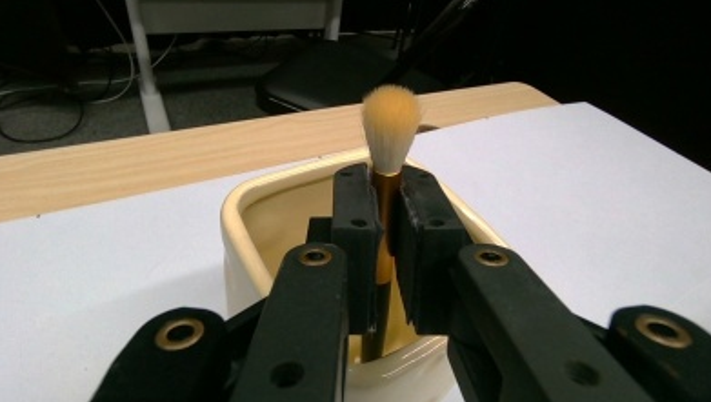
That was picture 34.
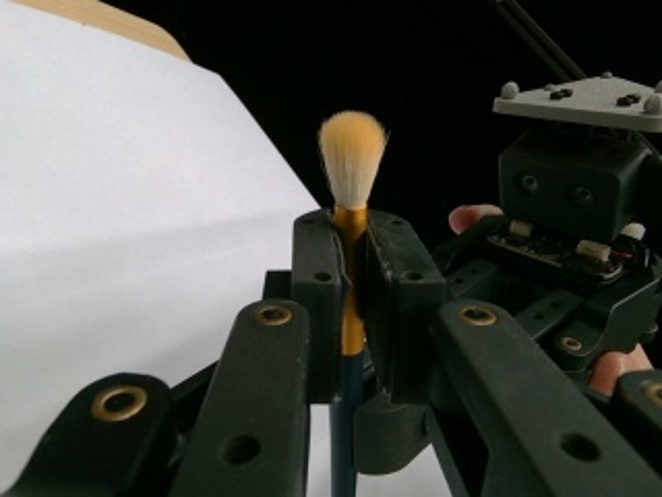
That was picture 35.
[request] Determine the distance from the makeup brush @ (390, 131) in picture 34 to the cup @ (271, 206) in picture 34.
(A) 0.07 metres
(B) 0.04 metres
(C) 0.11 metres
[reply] A
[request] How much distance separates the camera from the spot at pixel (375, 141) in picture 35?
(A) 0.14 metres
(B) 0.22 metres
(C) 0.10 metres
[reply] C
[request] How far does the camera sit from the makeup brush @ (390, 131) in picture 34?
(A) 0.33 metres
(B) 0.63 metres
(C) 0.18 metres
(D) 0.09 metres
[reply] D
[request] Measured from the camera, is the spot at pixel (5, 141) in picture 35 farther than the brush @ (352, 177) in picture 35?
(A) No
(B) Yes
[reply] B
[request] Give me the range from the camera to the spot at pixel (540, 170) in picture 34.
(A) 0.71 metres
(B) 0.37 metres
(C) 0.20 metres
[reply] B
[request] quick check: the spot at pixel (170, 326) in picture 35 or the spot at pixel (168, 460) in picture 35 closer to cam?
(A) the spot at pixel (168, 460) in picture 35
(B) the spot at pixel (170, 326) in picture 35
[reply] A
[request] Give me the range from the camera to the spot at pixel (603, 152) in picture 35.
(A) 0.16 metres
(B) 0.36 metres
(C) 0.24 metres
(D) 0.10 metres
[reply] A
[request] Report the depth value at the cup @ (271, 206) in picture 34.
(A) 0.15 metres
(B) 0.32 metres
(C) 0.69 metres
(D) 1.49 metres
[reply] A
